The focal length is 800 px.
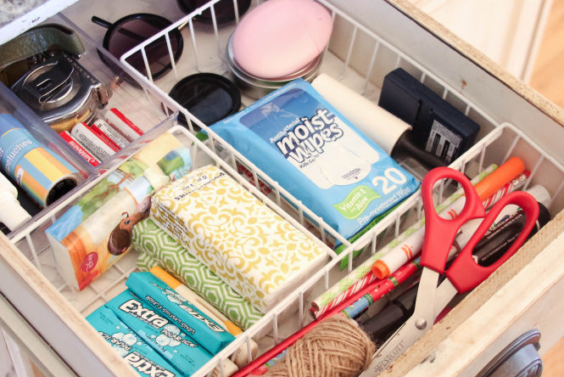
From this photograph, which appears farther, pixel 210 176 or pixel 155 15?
pixel 155 15

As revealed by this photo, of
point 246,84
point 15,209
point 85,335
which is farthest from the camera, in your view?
point 246,84

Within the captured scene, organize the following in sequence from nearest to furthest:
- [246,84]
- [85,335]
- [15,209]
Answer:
1. [85,335]
2. [15,209]
3. [246,84]

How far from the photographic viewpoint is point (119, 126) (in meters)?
0.73

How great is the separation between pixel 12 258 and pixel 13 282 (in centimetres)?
3

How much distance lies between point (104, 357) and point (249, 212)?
19 cm

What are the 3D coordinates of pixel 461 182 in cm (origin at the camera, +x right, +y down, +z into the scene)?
(15, -1, 68)

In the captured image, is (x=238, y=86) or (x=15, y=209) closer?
(x=15, y=209)

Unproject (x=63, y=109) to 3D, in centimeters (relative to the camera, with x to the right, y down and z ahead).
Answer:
(-20, -7, 73)

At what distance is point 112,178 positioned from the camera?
26.4 inches

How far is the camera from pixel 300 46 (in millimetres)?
813

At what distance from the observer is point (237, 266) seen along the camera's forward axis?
0.63 metres

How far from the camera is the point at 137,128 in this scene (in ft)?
2.40

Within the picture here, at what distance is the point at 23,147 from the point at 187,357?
0.73 feet

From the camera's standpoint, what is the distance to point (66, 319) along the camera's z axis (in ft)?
1.74

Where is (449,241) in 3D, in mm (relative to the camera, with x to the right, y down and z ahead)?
(140, 44, 664)

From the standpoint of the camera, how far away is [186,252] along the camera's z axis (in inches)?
26.3

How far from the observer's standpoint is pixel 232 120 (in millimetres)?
735

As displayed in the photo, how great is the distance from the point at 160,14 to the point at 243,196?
1.07 feet

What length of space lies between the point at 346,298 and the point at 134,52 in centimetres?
32

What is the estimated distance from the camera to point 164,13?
0.91 m

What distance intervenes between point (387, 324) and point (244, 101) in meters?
0.30
